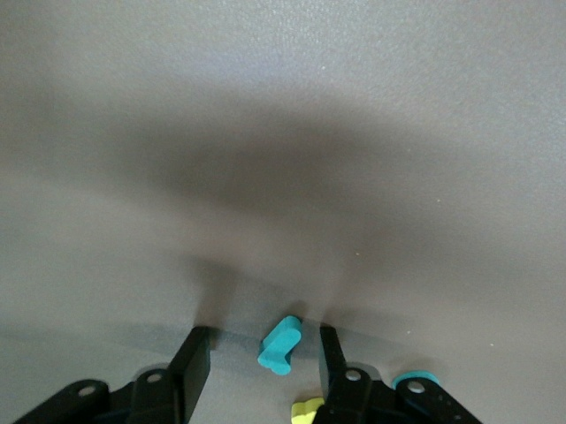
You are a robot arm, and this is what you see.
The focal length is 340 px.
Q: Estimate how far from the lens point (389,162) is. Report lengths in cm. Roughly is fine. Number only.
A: 12
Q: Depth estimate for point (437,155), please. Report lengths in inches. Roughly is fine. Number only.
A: 5
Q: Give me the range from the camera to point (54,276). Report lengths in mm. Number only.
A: 141
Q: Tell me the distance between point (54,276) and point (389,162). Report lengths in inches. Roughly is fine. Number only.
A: 6
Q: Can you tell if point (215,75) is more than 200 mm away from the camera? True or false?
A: false
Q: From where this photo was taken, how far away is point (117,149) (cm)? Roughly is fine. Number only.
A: 12
